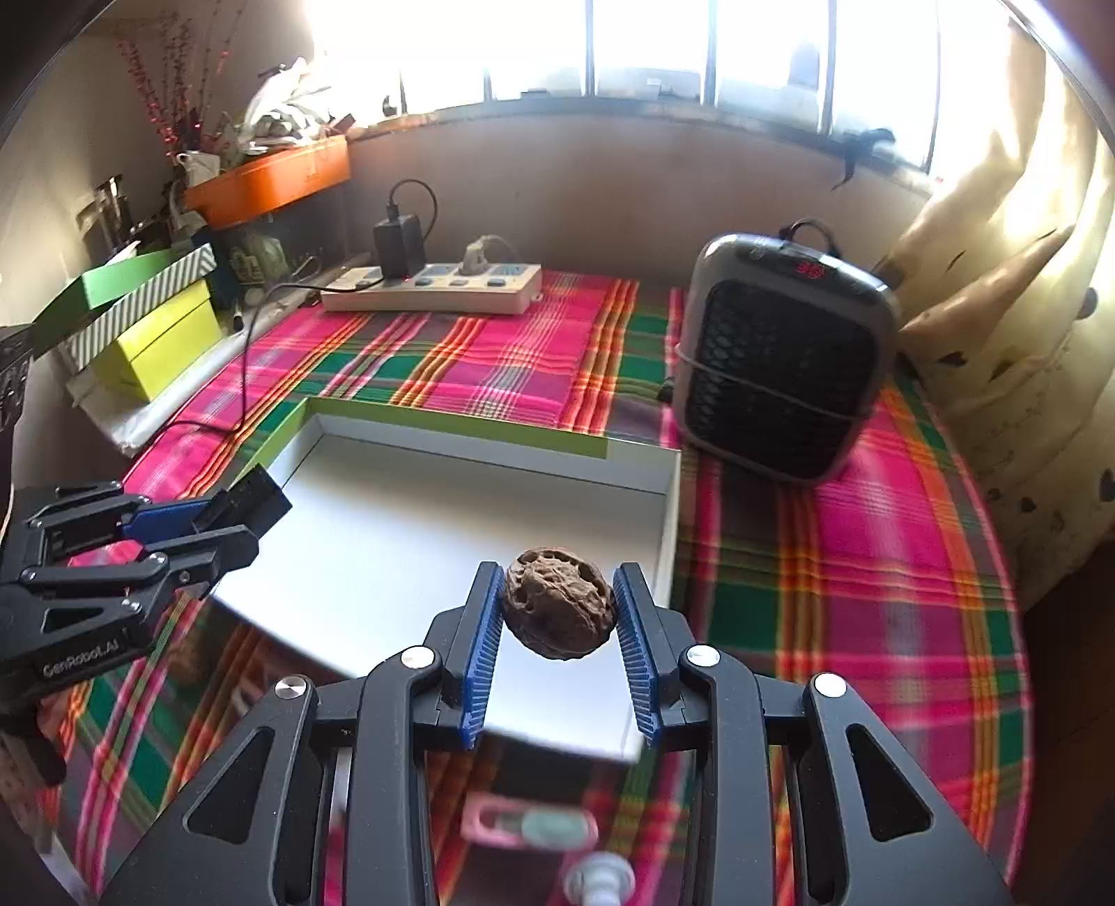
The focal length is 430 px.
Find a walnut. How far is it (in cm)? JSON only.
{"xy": [559, 608], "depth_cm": 10.1}
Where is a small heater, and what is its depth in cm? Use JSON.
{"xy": [787, 344], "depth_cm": 18.3}
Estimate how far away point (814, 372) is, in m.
0.18
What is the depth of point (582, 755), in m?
0.15
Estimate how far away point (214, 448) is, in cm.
27.7
